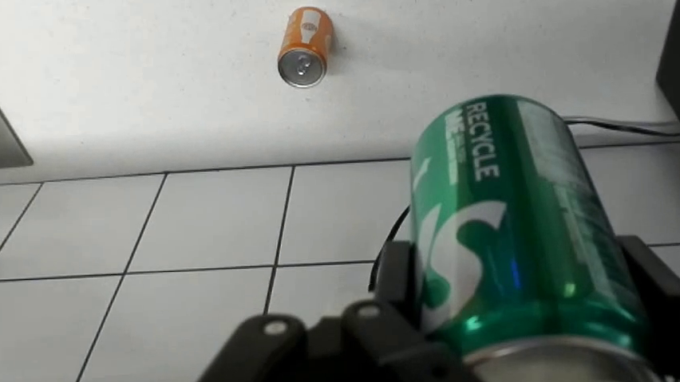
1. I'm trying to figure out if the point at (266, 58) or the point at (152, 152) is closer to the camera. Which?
The point at (266, 58) is closer.
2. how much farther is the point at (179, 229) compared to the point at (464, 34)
Something like 11.5 centimetres.
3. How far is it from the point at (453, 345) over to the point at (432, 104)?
Close to 72.8 centimetres.
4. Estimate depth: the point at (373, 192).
Roughly 85.6 centimetres from the viewpoint.
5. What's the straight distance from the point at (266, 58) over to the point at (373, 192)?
The distance is about 23.7 centimetres.
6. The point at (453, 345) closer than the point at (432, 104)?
Yes
